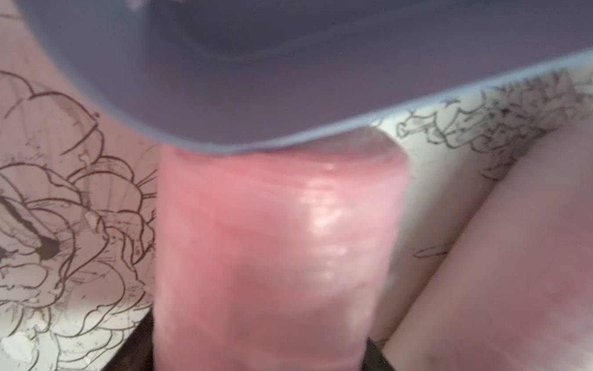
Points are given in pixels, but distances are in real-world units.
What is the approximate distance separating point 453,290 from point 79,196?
0.113m

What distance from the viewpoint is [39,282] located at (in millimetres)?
88

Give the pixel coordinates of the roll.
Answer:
(276, 261)

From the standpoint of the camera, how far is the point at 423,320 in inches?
4.12

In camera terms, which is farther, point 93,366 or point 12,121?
point 93,366

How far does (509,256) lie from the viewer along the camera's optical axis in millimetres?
88

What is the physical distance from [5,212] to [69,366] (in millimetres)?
62

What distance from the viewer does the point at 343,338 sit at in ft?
0.198

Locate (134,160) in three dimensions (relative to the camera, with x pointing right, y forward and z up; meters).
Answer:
(-0.046, 0.078, 0.007)

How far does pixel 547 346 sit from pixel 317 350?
56 mm

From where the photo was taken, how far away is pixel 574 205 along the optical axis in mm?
79

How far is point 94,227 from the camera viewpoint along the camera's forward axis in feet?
0.276

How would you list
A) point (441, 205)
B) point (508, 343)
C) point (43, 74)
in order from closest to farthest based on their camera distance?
point (43, 74) < point (508, 343) < point (441, 205)

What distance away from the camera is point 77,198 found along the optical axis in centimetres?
7.9

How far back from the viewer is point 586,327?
3.00 inches

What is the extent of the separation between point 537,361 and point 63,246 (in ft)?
0.416

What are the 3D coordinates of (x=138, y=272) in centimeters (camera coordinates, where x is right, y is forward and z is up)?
(-5.2, 9.4, -2.7)
